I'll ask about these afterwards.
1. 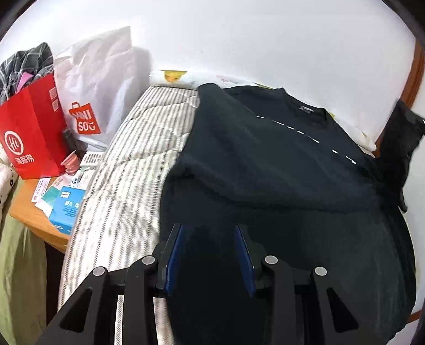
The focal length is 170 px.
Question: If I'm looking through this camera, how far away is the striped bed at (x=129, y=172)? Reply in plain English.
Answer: Its depth is about 18.4 centimetres.

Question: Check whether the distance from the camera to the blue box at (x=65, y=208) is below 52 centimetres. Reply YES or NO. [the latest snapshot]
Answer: YES

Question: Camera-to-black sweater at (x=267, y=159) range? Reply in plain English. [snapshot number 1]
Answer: Approximately 22.2 centimetres.

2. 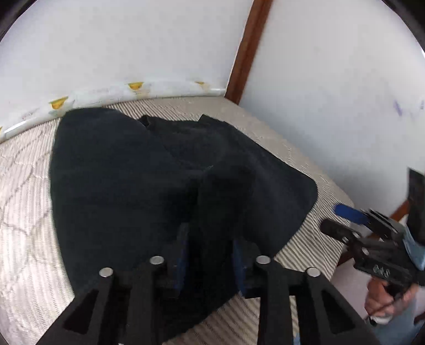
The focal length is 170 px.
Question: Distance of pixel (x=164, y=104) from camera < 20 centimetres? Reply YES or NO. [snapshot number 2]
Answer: NO

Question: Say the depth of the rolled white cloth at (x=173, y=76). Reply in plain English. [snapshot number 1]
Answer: I'd estimate 34.8 centimetres.

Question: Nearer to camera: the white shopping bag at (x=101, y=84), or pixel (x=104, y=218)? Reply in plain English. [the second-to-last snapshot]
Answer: Closer: pixel (x=104, y=218)

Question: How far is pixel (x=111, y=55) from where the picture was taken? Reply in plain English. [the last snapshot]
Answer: About 32.7 centimetres.

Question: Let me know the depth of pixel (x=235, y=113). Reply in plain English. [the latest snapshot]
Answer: 49.8 centimetres from the camera.

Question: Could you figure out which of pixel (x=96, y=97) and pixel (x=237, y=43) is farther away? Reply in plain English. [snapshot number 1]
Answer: Pixel (x=237, y=43), I'd say.

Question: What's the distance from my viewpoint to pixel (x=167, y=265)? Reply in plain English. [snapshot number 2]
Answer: Roughly 7.0 centimetres.

